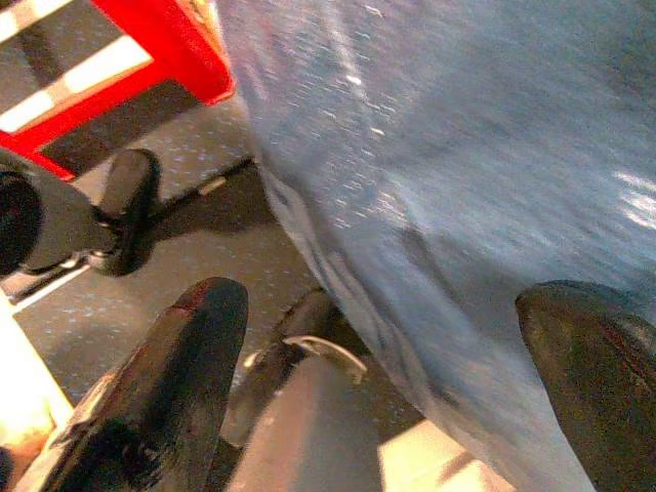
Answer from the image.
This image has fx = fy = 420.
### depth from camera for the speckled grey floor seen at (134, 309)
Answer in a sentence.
It's about 658 millimetres away.

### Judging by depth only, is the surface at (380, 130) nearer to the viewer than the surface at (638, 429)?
No.

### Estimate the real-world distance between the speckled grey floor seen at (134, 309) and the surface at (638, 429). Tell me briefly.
roughly 698 millimetres

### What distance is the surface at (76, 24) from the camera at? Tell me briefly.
Depth: 630 millimetres.

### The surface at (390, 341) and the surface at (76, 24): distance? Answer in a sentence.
I'd say 693 millimetres.

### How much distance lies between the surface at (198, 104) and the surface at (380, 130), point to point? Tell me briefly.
Just about 569 millimetres.

